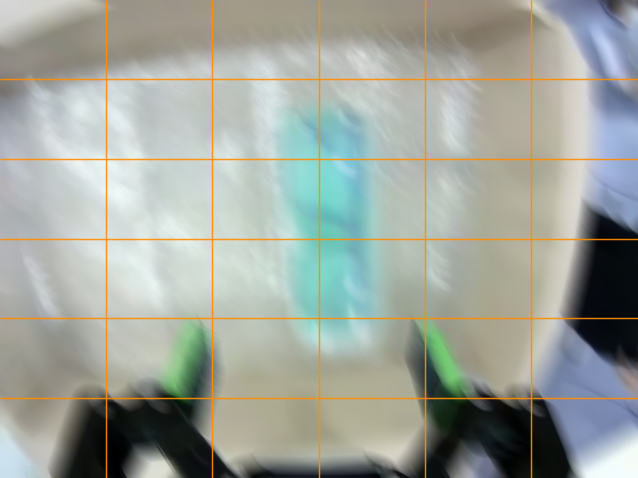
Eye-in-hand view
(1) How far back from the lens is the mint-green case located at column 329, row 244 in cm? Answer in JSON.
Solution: {"value_cm": 22.0}
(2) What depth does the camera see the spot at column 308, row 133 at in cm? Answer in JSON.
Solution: {"value_cm": 20.4}
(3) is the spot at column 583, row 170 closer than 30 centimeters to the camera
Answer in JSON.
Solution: {"value": true}
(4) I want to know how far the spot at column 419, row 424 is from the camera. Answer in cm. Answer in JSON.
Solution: {"value_cm": 21.4}
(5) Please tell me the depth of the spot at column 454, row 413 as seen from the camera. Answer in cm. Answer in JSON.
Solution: {"value_cm": 8.6}
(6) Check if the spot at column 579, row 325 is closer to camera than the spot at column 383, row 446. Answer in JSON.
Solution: {"value": false}
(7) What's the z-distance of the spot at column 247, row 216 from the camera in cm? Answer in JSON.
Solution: {"value_cm": 23.6}
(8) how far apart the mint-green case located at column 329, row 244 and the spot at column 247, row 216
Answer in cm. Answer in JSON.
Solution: {"value_cm": 5.9}
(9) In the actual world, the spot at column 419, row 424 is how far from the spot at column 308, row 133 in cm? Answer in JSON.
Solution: {"value_cm": 19.9}
